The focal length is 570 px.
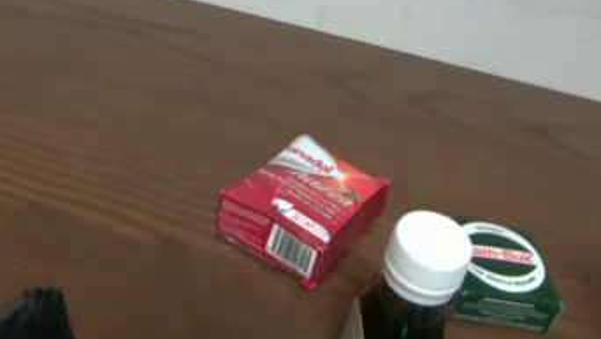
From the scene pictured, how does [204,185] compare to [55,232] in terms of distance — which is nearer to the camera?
[55,232]

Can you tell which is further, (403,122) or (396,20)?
(396,20)

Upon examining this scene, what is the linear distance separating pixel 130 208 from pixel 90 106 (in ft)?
0.379

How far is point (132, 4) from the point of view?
0.581 m

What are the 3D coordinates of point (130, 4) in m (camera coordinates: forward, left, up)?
(0.580, 0.174, 0.170)

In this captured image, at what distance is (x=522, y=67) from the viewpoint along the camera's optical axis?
1.944 feet

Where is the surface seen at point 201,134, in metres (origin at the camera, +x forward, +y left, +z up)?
(0.428, 0.073, 0.027)

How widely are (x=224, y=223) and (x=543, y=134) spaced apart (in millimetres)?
330

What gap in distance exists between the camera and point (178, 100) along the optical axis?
457mm

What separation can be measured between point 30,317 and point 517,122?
512 millimetres

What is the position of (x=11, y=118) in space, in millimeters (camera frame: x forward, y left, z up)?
(401, 199, 36)

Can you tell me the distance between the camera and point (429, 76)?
0.575m

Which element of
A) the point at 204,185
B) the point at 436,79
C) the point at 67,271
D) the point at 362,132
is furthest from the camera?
the point at 436,79

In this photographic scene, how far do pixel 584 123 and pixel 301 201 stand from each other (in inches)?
14.50

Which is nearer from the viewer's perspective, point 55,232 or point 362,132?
point 55,232

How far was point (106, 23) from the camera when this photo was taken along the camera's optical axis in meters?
0.539

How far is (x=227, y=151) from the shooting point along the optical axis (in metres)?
0.416

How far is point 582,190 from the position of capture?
0.459 metres

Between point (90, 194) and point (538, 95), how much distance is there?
0.450 meters

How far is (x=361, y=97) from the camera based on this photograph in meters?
0.515

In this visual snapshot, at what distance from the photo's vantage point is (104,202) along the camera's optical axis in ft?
1.162

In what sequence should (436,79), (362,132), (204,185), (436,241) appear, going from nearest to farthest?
(436,241)
(204,185)
(362,132)
(436,79)

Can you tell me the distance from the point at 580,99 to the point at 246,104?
14.65 inches
